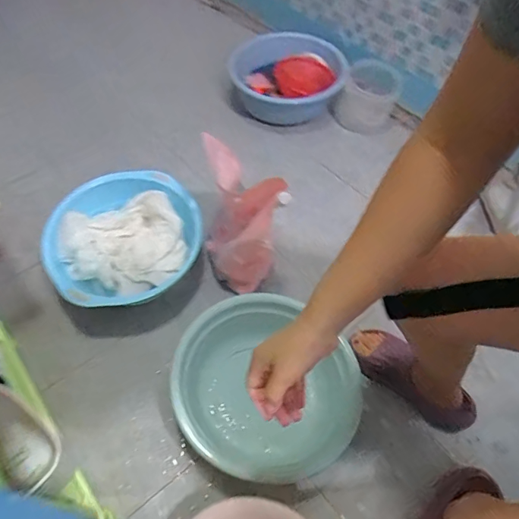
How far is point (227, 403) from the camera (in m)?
0.769
